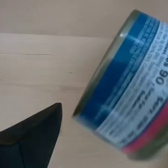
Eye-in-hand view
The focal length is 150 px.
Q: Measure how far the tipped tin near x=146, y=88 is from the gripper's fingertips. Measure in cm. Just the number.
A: 5.1
